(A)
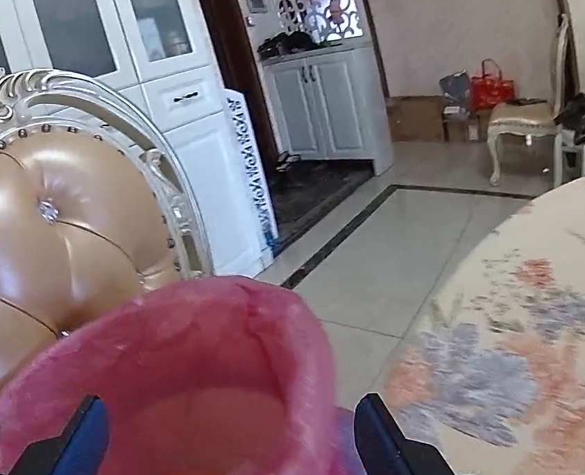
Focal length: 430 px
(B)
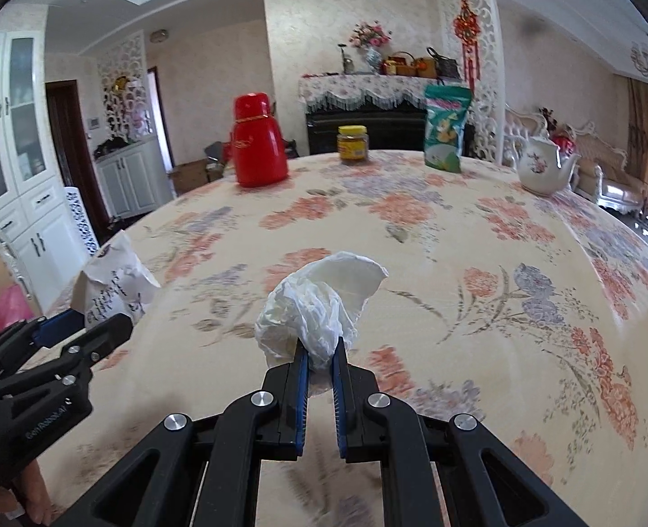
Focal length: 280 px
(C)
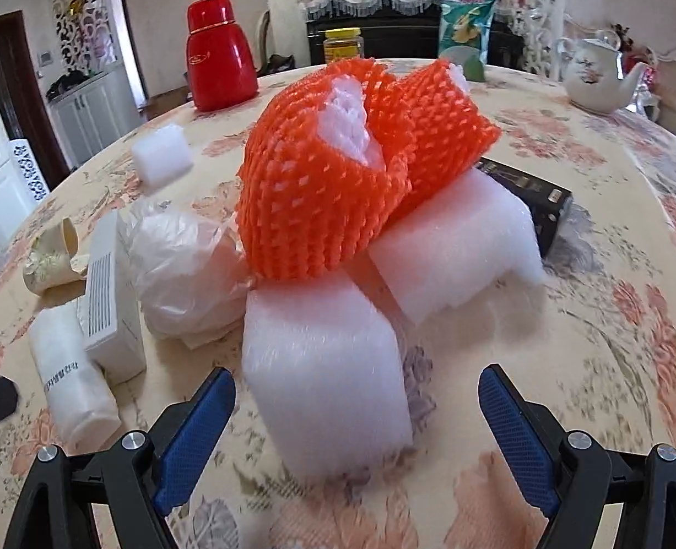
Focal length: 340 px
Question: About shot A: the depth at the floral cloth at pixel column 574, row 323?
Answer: 0.271 meters

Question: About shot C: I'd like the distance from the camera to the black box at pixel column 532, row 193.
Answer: 0.192 meters

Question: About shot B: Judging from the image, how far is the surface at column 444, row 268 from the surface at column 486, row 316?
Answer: 0.089 meters

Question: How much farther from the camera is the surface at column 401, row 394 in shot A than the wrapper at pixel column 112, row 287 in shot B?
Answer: 0.118 meters

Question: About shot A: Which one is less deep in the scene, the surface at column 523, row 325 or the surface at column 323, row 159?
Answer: the surface at column 523, row 325

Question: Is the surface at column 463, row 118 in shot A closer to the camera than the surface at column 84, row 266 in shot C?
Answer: no

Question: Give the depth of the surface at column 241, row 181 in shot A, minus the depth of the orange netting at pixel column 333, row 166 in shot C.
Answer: 1.836 meters

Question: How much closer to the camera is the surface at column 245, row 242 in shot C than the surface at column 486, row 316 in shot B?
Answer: 0.085 meters

